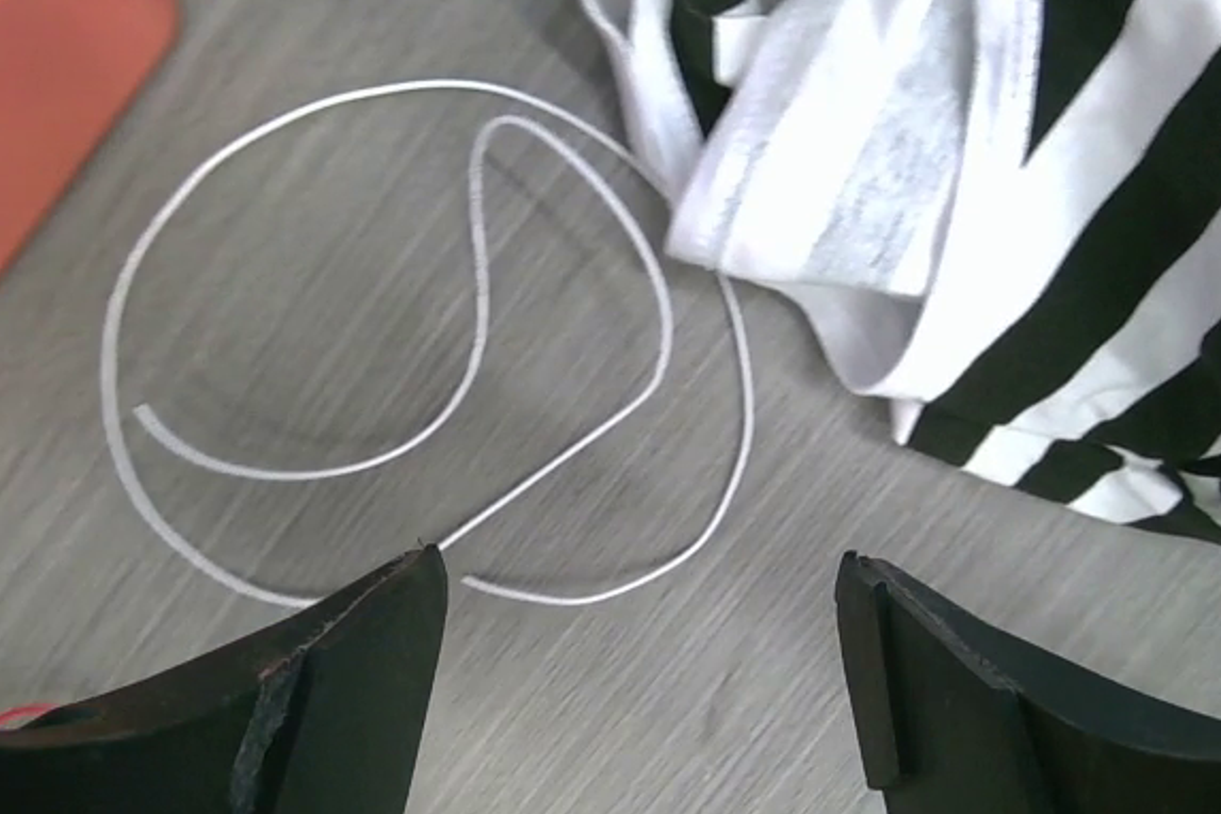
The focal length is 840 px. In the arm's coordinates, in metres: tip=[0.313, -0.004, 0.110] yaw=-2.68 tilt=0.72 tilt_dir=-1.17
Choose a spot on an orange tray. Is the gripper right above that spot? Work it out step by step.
Orange tray: at (71, 43)
Where the gripper would land: (630, 489)
Offset right in the picture ≈ -0.122 m
Offset up in the picture ≈ 0.104 m
Picture right, in the arm's axes = (cos(yaw), sin(yaw)) = (cos(-2.68), sin(-2.68)) = (-0.895, -0.445)
Picture up, in the arm's axes = (-sin(yaw), cos(yaw)) = (0.445, -0.895)
Move = offset right × picture right + offset up × picture up = -0.122 × (-0.895, -0.445) + 0.104 × (0.445, -0.895) = (0.155, -0.039) m
Target = tip + move = (0.313, -0.004) + (0.155, -0.039) = (0.468, -0.043) m
Distance to move = √(0.155² + (-0.039)²) = 0.160 m
Lined up (within 0.02 m)? 0.160 ≥ 0.02, so no
